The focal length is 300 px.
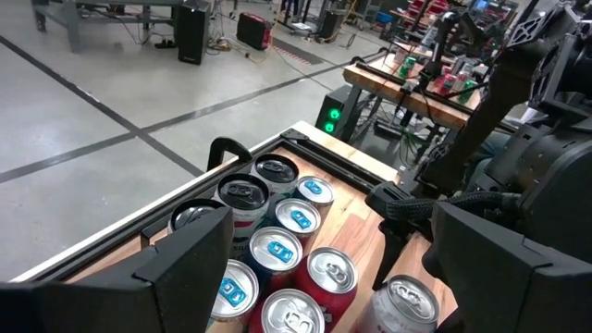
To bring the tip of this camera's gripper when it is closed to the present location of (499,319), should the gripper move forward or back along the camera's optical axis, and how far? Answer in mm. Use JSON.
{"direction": "back", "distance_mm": 36}

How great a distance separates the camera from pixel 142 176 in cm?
181.3

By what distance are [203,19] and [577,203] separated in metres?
3.662

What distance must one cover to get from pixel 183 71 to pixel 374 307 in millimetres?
3401

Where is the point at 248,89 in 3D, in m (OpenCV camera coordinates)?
(-0.548, -0.881, 3.313)

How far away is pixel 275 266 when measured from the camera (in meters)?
0.273

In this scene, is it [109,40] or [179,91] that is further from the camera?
[109,40]

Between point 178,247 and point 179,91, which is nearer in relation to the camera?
point 178,247

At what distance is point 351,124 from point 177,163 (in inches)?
48.79

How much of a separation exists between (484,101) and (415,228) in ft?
1.034

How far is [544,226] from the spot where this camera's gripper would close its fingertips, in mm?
144

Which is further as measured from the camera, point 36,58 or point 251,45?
point 251,45

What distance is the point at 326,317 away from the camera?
11.59 inches

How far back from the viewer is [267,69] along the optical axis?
3968 mm

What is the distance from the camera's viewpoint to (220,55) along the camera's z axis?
391.6 cm

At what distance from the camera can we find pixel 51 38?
295.5 cm

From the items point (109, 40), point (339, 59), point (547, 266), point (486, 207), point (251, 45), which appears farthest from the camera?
point (339, 59)

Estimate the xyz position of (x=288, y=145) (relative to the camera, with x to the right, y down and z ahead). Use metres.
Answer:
(-0.026, -0.061, 0.790)

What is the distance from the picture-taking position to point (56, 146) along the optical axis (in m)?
1.819

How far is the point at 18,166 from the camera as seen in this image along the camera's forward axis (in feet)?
5.304

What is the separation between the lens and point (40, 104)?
2094mm

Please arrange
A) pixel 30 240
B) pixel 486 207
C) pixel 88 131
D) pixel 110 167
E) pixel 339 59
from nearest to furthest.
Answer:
pixel 486 207 < pixel 30 240 < pixel 110 167 < pixel 88 131 < pixel 339 59

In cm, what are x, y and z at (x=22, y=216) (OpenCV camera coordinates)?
(-128.7, 22.4, 138.5)

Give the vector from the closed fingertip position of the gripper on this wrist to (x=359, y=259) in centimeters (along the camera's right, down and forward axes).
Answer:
(10.3, 14.7, 44.0)

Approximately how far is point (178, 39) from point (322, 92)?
178.1 centimetres

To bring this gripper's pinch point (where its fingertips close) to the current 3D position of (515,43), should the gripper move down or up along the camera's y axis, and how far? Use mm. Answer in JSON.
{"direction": "up", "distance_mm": 185}

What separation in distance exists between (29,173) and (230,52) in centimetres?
305.6
